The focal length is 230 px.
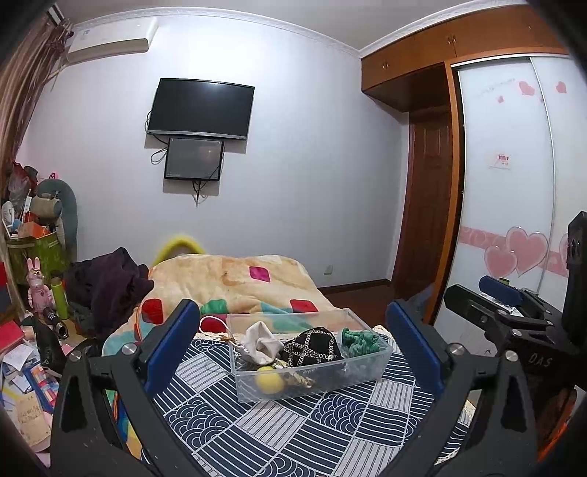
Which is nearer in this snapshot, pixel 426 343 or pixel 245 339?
pixel 426 343

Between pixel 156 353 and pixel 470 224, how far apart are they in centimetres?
149.4

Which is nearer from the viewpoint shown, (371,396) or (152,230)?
(371,396)

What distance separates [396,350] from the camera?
1.296 feet

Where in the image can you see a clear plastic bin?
[369,367]

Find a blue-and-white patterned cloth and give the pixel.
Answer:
[293,433]

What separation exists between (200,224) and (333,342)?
143.8 cm

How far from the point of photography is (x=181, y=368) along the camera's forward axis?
0.981ft

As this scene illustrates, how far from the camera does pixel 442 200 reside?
1.787 m

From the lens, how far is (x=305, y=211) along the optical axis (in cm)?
186.9

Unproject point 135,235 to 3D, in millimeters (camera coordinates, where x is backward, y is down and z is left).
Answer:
(-1335, -19, 1146)

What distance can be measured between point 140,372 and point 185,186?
1.596 meters

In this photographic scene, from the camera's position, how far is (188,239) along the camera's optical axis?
150.5cm

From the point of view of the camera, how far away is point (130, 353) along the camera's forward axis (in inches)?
2.50

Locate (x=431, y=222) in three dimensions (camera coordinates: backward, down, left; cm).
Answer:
(-191.4, -14.8, -134.3)

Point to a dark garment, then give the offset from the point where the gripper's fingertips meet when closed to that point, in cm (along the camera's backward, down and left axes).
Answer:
(106, 283), offset (-43.3, 12.1, 64.2)

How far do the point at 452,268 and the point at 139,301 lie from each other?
1627mm

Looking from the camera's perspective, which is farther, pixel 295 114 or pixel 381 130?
pixel 381 130

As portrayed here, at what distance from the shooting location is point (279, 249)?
1.844m

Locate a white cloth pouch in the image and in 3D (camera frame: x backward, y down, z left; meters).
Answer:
(262,342), at (-0.332, 0.167, 0.051)

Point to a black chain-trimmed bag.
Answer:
(312, 347)

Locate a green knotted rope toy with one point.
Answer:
(357, 342)

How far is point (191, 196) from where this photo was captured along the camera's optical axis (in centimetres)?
146.7
